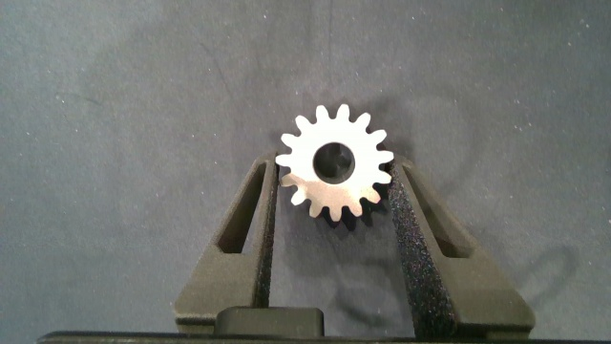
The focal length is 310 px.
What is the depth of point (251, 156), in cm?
13.9
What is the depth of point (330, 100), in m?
0.134
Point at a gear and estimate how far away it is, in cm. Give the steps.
Position in the image: (336, 192)
Opposite edges: (320, 105), (345, 205)
Size in the image = √((345 − 320)² + (205 − 105)²) = 103 px
True size ≈ 3.9 cm
Depth = focal length × true size ÷ size in the image = 310 × 3.9 ÷ 103 = 11.7 cm
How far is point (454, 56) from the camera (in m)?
0.130
